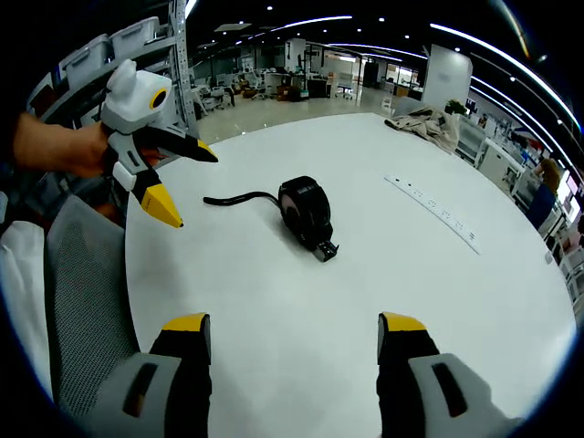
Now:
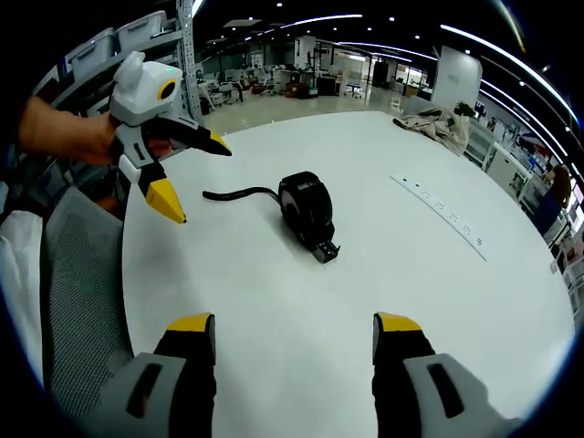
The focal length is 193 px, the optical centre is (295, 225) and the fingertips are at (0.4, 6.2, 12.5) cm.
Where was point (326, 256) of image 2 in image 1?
[326, 255]
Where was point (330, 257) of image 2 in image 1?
[330, 256]
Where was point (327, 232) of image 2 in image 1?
[326, 232]
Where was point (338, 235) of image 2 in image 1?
[337, 236]
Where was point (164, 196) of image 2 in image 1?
[161, 201]
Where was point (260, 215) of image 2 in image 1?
[260, 219]
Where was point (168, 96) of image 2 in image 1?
[159, 105]
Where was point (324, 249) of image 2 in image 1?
[324, 249]
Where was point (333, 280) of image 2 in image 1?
[333, 280]
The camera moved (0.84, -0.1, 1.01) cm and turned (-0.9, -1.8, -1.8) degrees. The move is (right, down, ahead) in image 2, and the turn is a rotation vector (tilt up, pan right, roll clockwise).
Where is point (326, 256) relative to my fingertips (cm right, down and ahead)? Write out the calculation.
In image 1: (326, 255)
Lens distortion: small
Without the rotation = (326, 255) rotated by (0.9, 1.8, 1.8) degrees = (331, 253)
Parallax in x = 331 - 326 = 5 px, too small to triangulate
Estimated depth ~ 24.5 cm
Right of the camera = (x - centre x) * depth / focal length = (326 - 295) * 24.5 / 193 = 3.9 cm
Down from the camera = (y - centre y) * depth / focal length = (256 - 225) * 24.5 / 193 = 3.9 cm
From the fingertips = (right, down, depth) - fingertips = (3.9, 3.9, 24.5) - (0.4, 6.2, 12.5) = (3.5, -2.3, 12.0) cm
Would closing now pinch that exact spot? no
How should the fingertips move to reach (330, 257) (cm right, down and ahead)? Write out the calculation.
In image 1: (330, 256)
Lens distortion: small
Without the rotation = (330, 256) rotated by (0.9, 1.8, 1.8) degrees = (335, 254)
Parallax in x = 335 - 330 = 5 px, too small to triangulate
Estimated depth ~ 24.8 cm
Right of the camera = (x - centre x) * depth / focal length = (330 - 295) * 24.8 / 193 = 4.5 cm
Down from the camera = (y - centre y) * depth / focal length = (257 - 225) * 24.8 / 193 = 4.1 cm
From the fingertips = (right, down, depth) - fingertips = (4.5, 4.1, 24.8) - (0.4, 6.2, 12.5) = (4.1, -2.1, 12.3) cm
Would closing now pinch that exact spot? no
